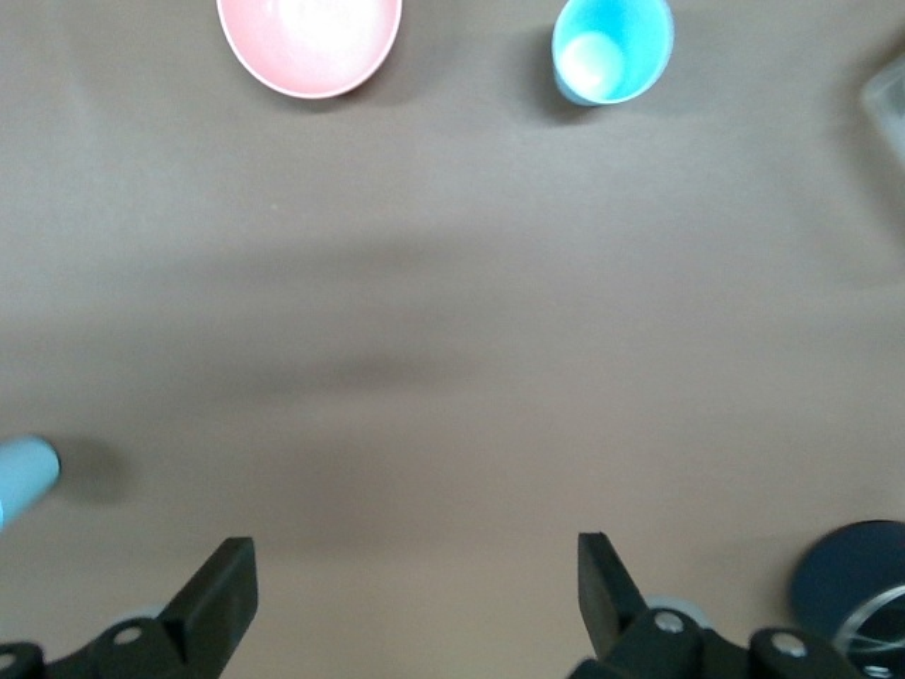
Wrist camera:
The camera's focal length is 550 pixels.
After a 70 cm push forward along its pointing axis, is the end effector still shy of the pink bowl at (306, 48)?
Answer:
nope
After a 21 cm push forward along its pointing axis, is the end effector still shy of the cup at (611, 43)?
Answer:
yep
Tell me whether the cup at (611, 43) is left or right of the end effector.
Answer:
right
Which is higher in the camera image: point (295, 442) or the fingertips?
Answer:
point (295, 442)
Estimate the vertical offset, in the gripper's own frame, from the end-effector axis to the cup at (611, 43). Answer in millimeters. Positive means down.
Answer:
-266
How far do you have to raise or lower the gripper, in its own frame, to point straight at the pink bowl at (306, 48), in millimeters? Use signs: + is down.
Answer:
-266
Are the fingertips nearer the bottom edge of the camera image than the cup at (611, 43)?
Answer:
yep
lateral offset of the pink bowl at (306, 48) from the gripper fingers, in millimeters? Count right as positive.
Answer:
-110
